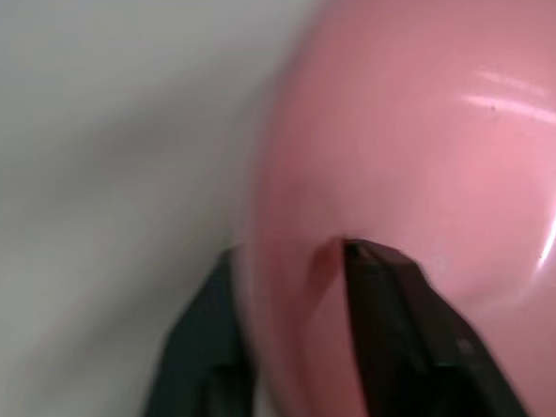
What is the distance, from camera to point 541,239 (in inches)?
4.84

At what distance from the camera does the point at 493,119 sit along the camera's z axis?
117mm

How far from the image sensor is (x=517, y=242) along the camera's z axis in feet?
0.397

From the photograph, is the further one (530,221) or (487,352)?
(530,221)

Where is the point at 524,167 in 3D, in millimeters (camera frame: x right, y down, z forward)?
(80, -13, 121)

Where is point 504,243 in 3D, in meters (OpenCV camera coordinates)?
(0.073, 0.011, 0.120)

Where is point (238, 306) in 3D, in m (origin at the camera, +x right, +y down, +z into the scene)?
(-0.007, 0.017, 0.065)

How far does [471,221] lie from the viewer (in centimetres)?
11.5

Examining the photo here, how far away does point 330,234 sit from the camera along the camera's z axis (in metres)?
0.093

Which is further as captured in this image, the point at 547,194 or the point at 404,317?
the point at 547,194

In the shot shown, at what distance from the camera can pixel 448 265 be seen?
0.114 m

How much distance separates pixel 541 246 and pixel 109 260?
135 mm

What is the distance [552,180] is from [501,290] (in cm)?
4.0

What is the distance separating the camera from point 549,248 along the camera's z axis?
12.3 cm

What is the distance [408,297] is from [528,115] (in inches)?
3.51

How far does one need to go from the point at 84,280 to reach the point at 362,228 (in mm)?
75

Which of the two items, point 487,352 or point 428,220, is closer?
point 487,352

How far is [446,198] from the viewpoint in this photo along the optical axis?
11.2 cm

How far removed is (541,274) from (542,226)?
0.016 metres

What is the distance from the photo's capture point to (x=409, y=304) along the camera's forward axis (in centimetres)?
6.7

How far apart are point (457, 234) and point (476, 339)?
5.6 centimetres
